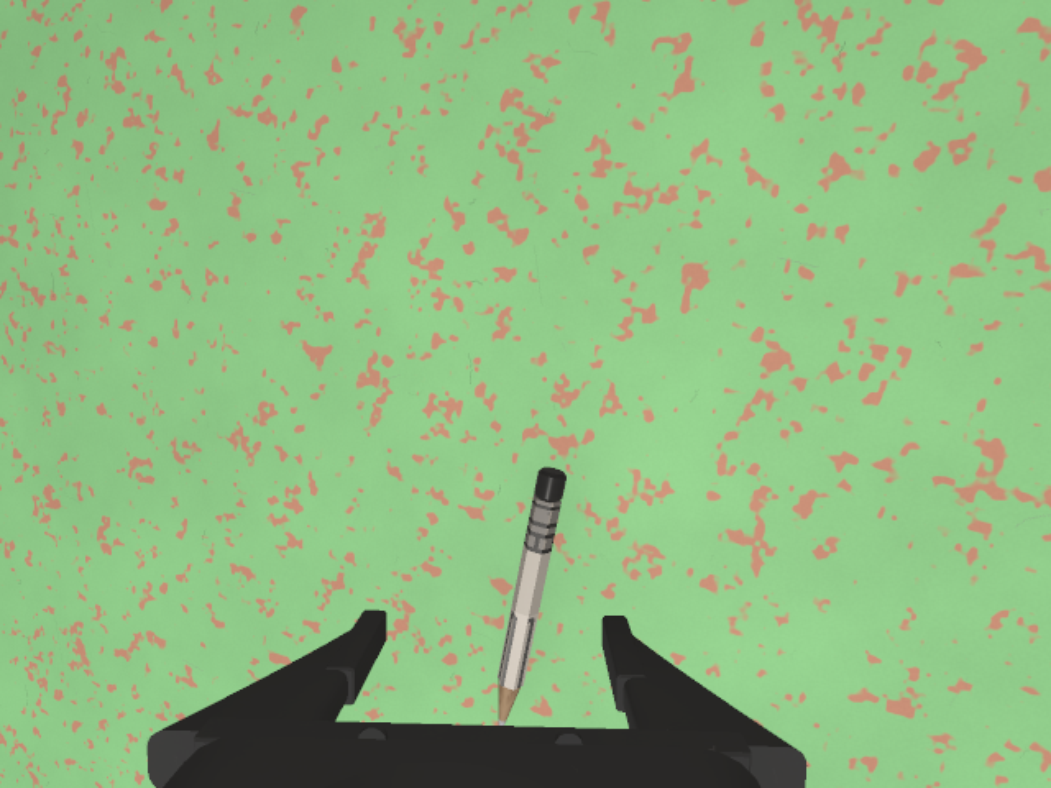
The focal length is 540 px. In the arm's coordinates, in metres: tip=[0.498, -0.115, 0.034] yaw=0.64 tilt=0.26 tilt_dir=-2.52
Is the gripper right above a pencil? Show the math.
Pencil: at (529, 586)
Spot straight below the gripper: (515, 595)
Offset right in the picture ≈ 0.007 m
Offset up in the picture ≈ 0.007 m
Picture right, in the arm's axes = (cos(yaw), sin(yaw)) = (cos(0.64), sin(0.64)) = (0.802, 0.597)
Picture up, in the arm's axes = (-sin(yaw), cos(yaw)) = (-0.597, 0.802)
Move = offset right · picture right + offset up · picture up = 0.007 · (0.802, 0.597) + 0.007 · (-0.597, 0.802) = (0.001, 0.010) m
New position = tip + move = (0.498, -0.115) + (0.001, 0.010) = (0.499, -0.105) m
Length of the move = √(0.001² + 0.010²) = 0.010 m
Lined up (within 0.02 m)? 0.010 < 0.02, so yes
